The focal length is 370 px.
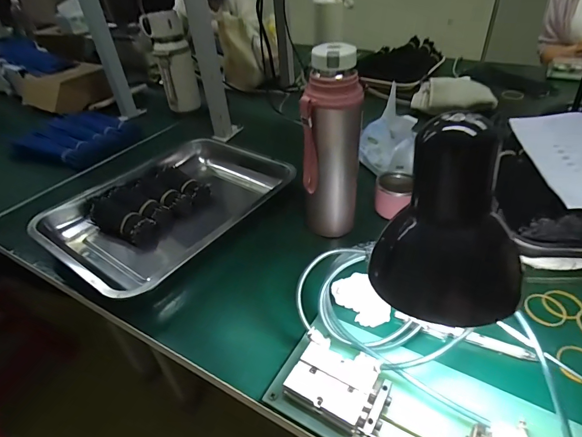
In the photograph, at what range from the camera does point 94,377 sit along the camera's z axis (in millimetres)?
1188

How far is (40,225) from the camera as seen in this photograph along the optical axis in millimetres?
555

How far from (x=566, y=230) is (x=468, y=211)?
286 mm

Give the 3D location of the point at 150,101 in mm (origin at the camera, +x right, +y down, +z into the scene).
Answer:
(-401, -333, 1061)

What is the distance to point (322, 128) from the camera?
17.90 inches

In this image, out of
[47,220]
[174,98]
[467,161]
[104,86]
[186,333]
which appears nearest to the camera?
[467,161]

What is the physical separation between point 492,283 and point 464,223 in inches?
1.85

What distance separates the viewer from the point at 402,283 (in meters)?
0.266

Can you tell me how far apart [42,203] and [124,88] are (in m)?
0.428

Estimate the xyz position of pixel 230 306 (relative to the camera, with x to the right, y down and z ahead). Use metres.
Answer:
(-0.087, 0.128, 0.540)

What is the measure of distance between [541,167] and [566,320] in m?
0.197

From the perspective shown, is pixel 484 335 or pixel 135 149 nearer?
pixel 484 335

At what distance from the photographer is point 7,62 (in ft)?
3.952

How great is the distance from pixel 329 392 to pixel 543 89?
98.9cm

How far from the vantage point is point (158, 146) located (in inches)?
35.60

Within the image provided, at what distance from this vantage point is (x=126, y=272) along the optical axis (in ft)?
1.705

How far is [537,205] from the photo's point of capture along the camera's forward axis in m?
0.441

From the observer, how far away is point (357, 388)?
13.43 inches

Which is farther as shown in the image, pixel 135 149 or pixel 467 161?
pixel 135 149

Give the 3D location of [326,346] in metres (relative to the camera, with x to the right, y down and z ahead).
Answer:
(0.037, 0.134, 0.385)

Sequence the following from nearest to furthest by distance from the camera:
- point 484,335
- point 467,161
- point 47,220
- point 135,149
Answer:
point 467,161, point 484,335, point 47,220, point 135,149

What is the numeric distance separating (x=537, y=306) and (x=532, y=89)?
75.4 cm
